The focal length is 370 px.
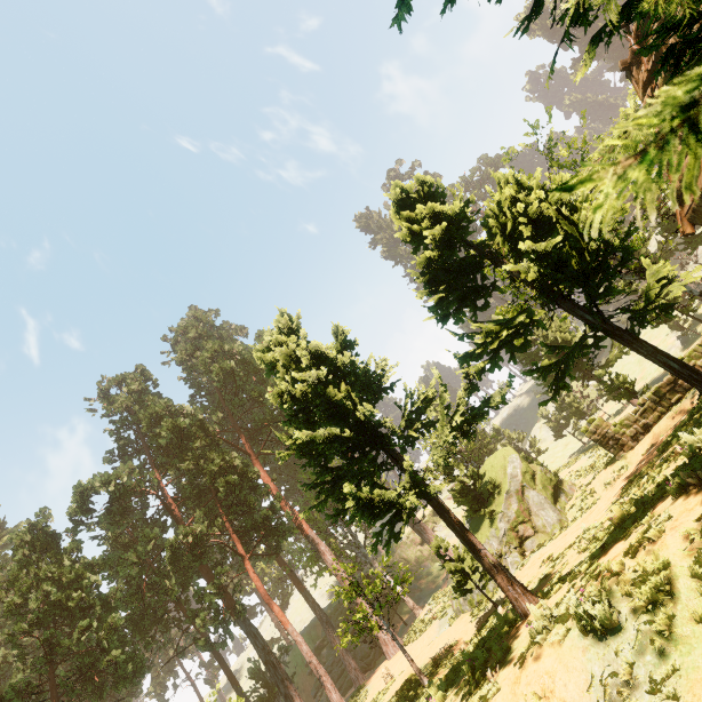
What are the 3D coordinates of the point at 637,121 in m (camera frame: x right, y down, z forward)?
(0.54, -0.43, 0.68)

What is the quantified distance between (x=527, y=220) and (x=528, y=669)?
287 inches

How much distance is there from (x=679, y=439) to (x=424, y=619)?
24.6m

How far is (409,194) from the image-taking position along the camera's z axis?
9185 millimetres

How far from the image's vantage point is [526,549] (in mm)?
19345

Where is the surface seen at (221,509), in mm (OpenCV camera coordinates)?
(-10340, 12557, 29366)

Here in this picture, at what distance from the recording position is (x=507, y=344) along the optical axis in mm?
7918

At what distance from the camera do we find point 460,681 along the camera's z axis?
30.3ft

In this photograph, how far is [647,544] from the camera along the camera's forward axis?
565cm

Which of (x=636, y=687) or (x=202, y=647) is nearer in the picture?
(x=636, y=687)

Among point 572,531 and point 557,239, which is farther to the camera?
point 572,531

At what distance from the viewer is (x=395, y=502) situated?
8728mm

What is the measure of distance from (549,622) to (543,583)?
6.85 meters

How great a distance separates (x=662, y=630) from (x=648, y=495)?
18.8 ft

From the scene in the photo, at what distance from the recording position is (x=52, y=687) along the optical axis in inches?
819

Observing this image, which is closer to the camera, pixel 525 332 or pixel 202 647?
pixel 525 332

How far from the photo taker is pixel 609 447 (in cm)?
1906

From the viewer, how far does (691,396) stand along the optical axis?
16499 mm

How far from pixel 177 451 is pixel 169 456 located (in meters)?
0.78

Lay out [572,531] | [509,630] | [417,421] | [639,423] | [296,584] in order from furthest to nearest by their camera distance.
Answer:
[296,584], [639,423], [572,531], [417,421], [509,630]

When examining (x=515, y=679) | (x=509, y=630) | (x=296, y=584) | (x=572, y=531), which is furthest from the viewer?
(x=296, y=584)

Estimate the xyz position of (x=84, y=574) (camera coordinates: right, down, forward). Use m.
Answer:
(-16.86, 14.07, 23.41)

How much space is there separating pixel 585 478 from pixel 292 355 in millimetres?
22032
